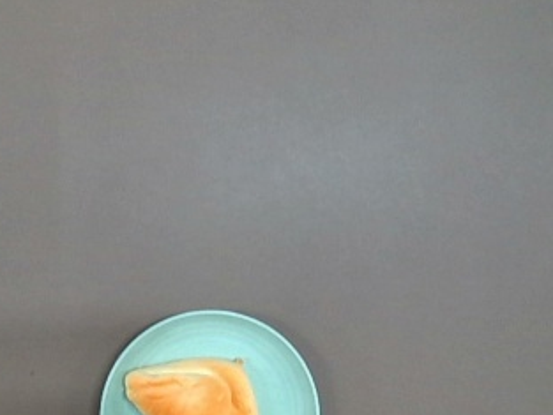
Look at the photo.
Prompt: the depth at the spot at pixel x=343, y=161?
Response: The spot at pixel x=343, y=161 sits about 64.8 cm away.

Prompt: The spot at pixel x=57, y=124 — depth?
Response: 61.5 cm, roughly.

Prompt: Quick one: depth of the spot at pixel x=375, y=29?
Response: It's 65.6 cm away.

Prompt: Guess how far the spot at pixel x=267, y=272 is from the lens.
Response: 63.5 cm, roughly.

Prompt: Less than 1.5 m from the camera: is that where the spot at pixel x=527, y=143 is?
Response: yep

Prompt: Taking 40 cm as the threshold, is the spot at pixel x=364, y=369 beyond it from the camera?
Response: yep

